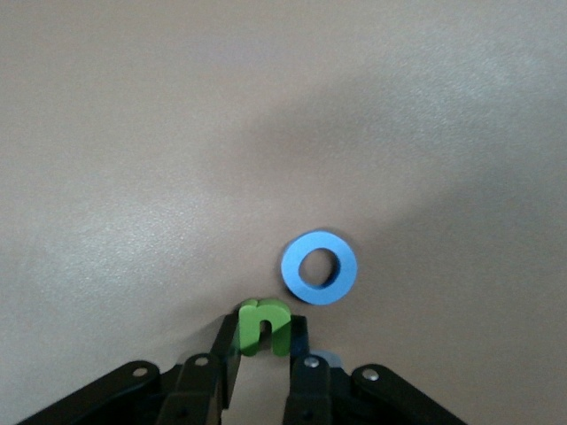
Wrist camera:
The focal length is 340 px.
In the actual world, pixel 338,232 is how far from pixel 509,260 in centimetres? A rough figure will do.
8
the depth at pixel 422,384 in centimetres? A rough figure will do.
16
I'd like the distance from the camera to pixel 11,256. Measure in centimetres. A rough figure will do.
16
Give me the range from the camera to pixel 384,152. Measure in centimetres. A rough figure will do.
15
Depth of pixel 338,232 from the viewer in centimetres? A rough figure will do.
16
